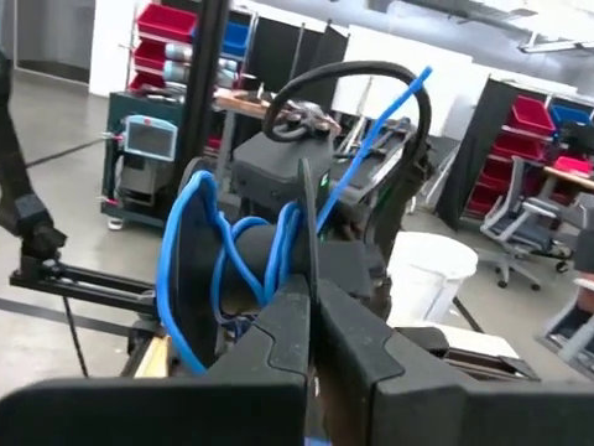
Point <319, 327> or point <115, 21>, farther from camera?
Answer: Point <115, 21>
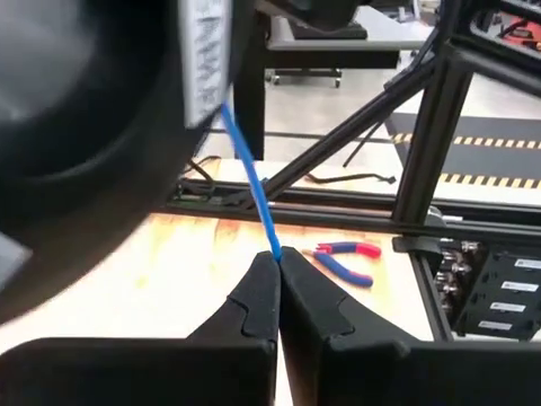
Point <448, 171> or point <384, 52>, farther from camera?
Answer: Point <448, 171>
